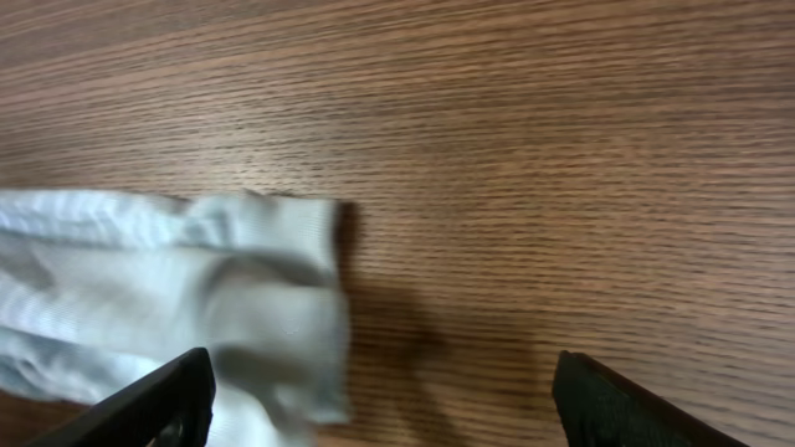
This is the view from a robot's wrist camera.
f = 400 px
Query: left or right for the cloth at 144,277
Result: left
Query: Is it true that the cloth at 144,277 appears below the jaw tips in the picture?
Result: no
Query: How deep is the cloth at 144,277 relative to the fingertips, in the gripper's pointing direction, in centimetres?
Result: around 5.7 centimetres
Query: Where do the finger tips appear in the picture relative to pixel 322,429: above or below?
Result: above
